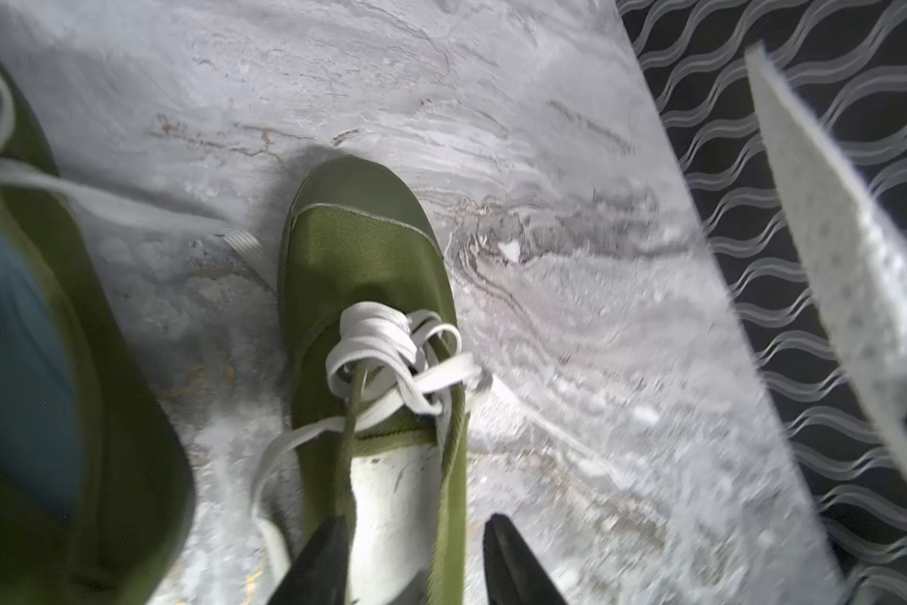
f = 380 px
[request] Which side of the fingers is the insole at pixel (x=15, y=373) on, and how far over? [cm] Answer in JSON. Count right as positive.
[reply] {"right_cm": -15.6}
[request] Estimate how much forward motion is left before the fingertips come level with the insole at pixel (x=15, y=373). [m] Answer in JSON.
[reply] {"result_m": 0.061}
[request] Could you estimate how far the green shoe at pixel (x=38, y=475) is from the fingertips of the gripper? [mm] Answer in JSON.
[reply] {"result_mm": 141}
